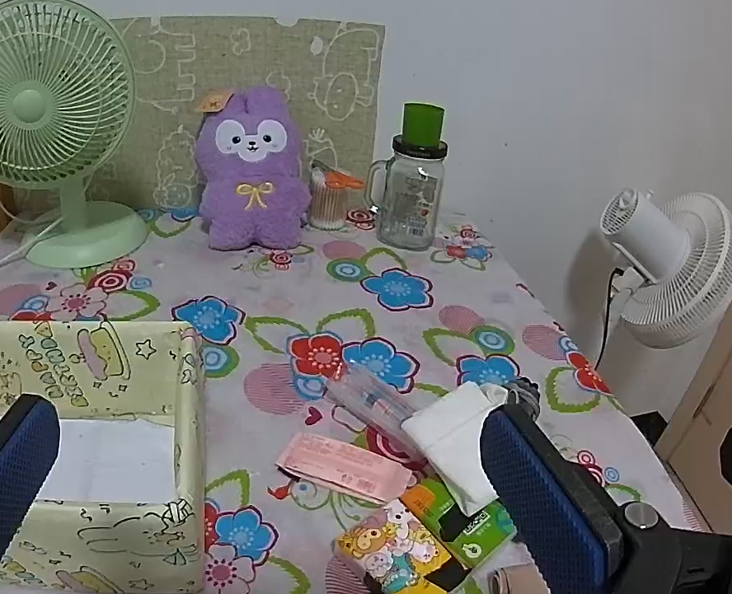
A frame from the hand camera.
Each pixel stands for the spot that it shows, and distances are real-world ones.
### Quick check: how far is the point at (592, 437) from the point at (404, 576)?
Straight line: 23.2cm.

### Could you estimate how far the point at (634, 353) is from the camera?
118.1cm from the camera.

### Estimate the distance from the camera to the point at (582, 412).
Depth: 43.8cm.

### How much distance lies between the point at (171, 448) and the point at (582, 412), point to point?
Roughly 35.6cm in a straight line.

